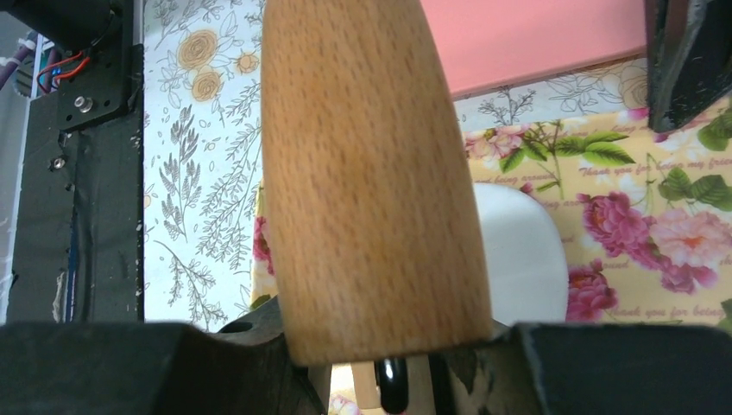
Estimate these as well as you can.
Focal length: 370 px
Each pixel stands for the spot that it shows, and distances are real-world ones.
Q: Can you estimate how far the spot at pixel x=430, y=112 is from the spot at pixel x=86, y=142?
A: 359 mm.
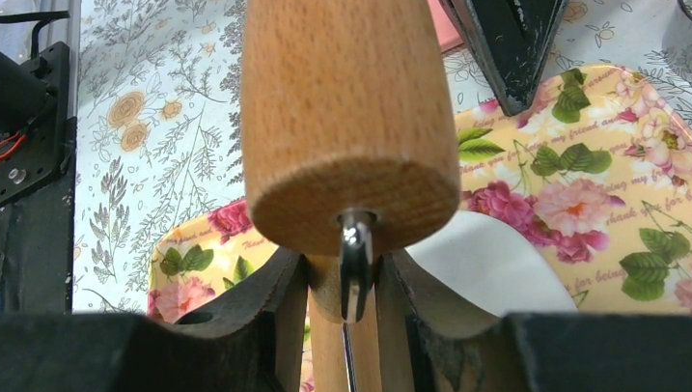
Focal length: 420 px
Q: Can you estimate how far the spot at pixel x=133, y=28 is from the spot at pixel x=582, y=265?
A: 461 mm.
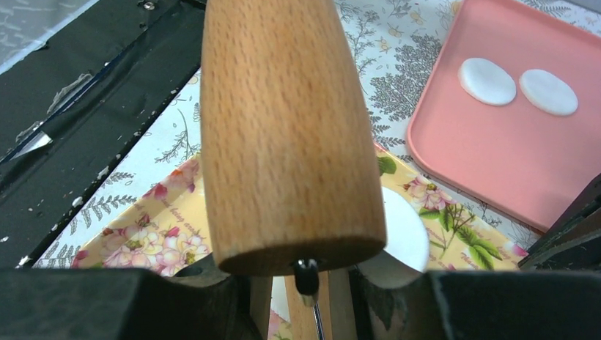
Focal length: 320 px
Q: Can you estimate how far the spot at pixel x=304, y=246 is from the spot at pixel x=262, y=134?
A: 24 mm.
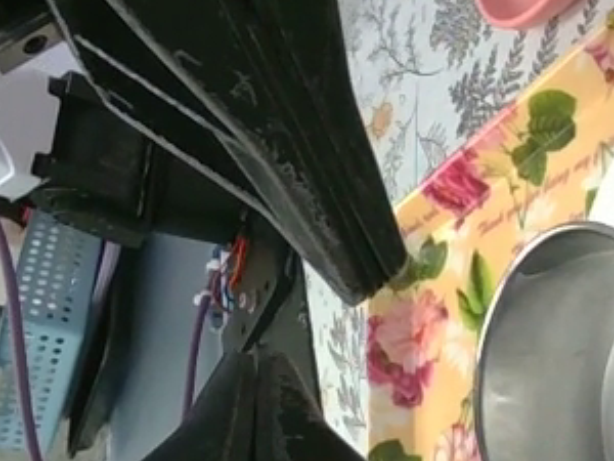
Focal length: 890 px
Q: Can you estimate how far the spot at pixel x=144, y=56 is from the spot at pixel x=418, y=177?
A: 209 mm.
